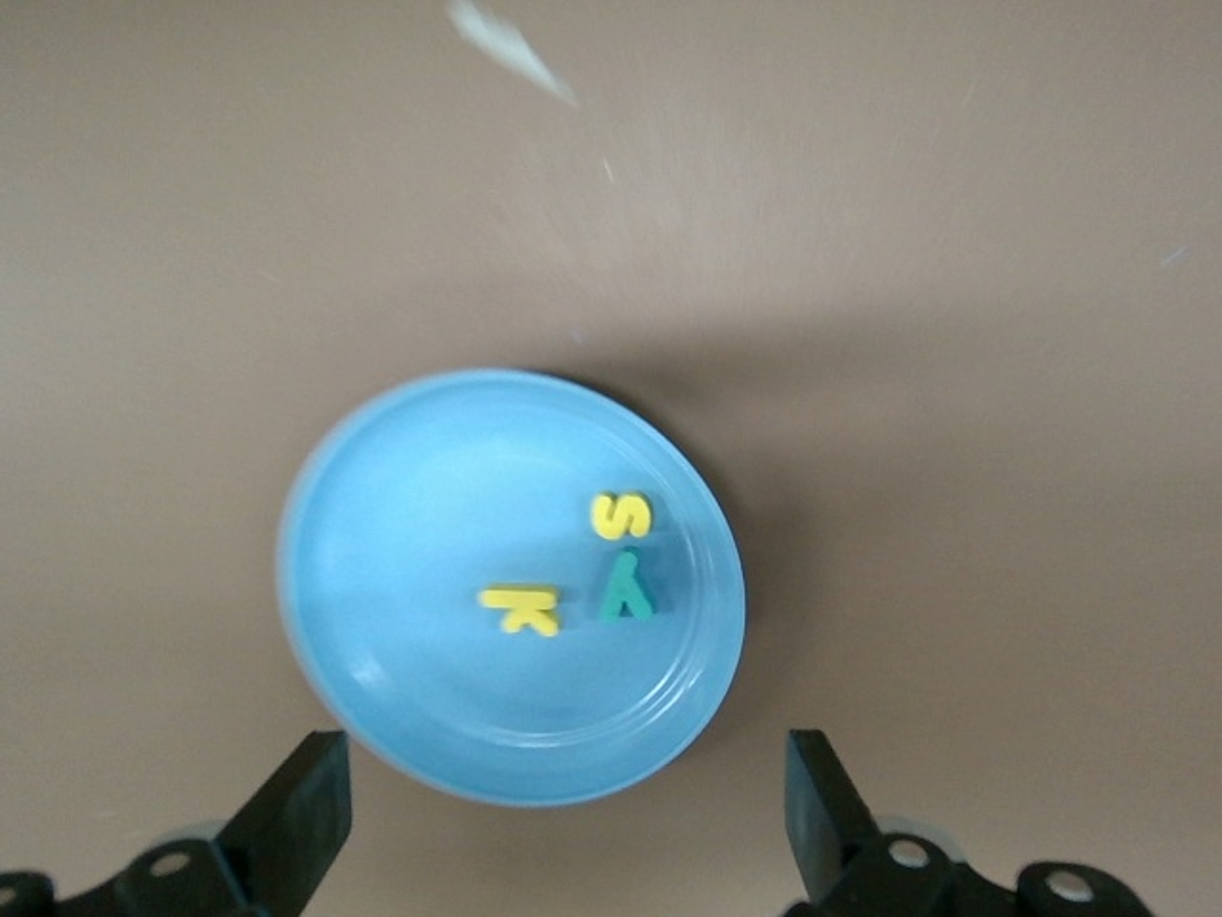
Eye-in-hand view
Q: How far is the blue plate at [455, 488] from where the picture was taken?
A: About 32 centimeters
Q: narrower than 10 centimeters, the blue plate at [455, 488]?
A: No
